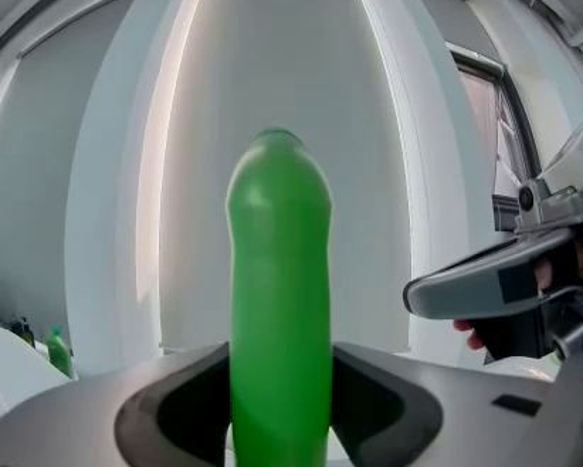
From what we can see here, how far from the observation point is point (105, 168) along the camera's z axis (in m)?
0.421

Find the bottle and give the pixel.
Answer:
[280, 335]

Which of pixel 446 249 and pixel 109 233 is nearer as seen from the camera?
pixel 109 233

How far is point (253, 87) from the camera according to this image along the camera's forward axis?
2.010 feet

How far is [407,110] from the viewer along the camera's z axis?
0.576 metres

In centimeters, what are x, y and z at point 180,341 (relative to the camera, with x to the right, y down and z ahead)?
(-32.6, 32.3, 54.6)

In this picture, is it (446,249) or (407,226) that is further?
(407,226)

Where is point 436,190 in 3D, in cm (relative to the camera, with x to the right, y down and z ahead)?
(37.3, -11.1, 49.9)

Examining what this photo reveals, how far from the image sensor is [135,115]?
455 mm

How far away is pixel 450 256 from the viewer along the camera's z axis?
0.454m

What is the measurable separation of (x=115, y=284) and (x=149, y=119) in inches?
18.73

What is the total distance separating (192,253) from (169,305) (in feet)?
0.580

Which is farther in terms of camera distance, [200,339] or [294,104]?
[294,104]

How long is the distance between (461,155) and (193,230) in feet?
2.339

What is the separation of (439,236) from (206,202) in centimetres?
63.2

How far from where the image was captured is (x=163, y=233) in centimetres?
57.1

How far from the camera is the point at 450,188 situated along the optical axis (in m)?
0.453

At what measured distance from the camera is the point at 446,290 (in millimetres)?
107
